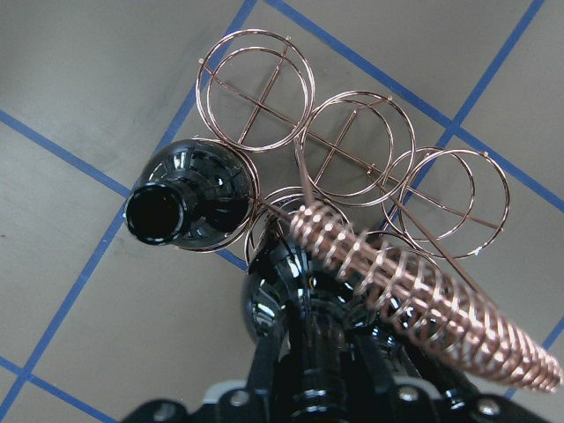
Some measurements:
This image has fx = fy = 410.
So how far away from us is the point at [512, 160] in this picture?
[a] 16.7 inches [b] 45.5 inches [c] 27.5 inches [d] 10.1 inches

a

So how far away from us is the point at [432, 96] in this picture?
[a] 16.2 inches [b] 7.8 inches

a

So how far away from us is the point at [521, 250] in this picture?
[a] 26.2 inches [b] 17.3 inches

b

